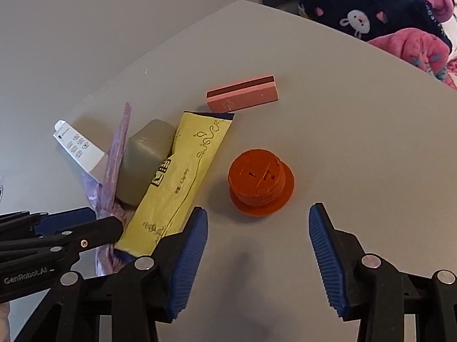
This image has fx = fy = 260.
In this gripper camera view, is the orange lid narrow enough to fit between fingers that open to 8 cm?
Answer: Yes
depth check: moving the orange lid to the pink box at (251, 92), does it go closer to the camera or farther from it?
Answer: farther
Along the camera's axes, how far is it from the orange lid at (261, 181) to the yellow packet at (163, 210) in each of left/right, up/down and forward/back? Answer in centimetres. Count right and up and forward as positive.
Answer: (-6.8, -2.3, 1.2)
